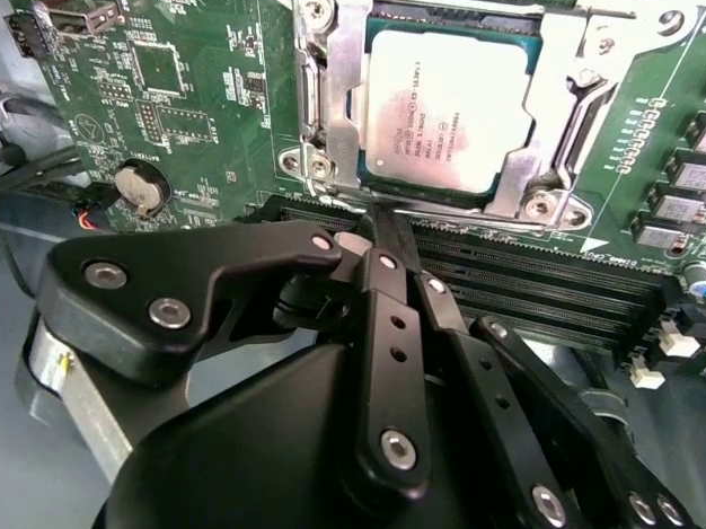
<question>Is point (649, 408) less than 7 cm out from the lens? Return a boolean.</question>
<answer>false</answer>
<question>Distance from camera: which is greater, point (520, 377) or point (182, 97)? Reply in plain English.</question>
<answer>My answer is point (182, 97).</answer>
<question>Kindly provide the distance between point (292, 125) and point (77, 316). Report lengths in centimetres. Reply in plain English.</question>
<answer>Roughly 9.7 cm.</answer>
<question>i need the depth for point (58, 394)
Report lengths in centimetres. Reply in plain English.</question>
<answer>7.8 cm, roughly.</answer>
